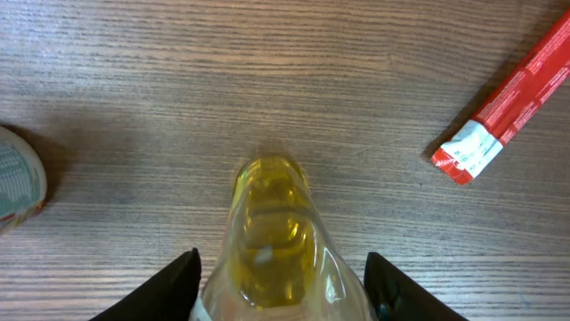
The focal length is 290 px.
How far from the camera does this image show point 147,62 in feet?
0.54

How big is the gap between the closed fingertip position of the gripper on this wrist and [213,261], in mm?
114

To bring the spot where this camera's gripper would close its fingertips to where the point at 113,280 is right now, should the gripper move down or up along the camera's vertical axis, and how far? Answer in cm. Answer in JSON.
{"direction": "down", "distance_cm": 4.6}

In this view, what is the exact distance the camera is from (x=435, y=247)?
0.663 feet

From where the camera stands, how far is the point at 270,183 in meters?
0.17

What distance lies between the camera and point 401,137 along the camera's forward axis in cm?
18.4

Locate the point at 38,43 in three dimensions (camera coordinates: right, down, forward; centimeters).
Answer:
(-13.6, -6.5, 16.0)

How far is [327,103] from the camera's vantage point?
177 millimetres

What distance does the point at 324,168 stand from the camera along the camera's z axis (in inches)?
7.27

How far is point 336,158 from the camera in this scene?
0.18 metres

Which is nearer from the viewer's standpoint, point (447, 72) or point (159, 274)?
point (159, 274)

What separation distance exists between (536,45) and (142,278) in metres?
0.29

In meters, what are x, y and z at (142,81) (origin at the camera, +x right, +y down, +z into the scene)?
(-0.081, -0.045, 0.167)

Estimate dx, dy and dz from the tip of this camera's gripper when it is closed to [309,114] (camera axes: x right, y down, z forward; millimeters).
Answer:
(17, -62, 82)

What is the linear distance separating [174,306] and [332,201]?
0.13m

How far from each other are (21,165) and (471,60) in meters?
0.27

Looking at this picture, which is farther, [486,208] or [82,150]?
[486,208]

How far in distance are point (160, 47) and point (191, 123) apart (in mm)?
46

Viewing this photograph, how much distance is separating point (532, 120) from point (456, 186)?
6.4 centimetres

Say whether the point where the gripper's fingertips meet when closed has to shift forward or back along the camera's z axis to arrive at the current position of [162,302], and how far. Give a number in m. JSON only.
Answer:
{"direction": "back", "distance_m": 0.028}

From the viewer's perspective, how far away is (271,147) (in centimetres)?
18.0

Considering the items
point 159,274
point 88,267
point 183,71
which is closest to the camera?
point 159,274

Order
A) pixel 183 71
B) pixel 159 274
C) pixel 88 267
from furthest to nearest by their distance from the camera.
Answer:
pixel 88 267, pixel 183 71, pixel 159 274

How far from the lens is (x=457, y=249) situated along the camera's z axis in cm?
20.3

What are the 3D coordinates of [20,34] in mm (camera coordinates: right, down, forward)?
(-144, -69, 158)

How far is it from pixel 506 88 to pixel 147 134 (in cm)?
21.7

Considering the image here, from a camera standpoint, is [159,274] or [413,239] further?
[413,239]
